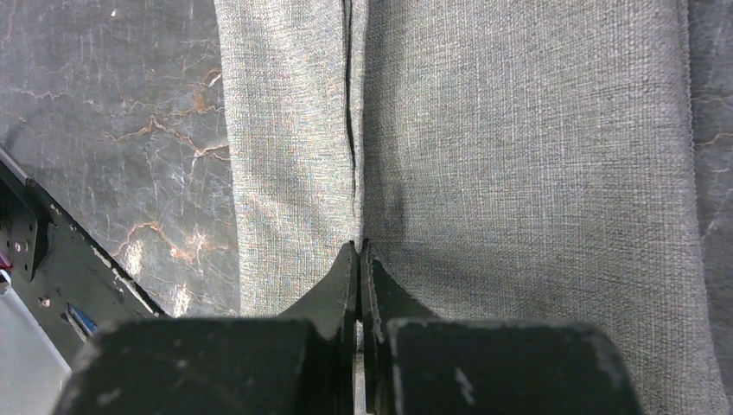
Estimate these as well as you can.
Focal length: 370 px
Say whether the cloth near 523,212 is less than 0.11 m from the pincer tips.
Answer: yes
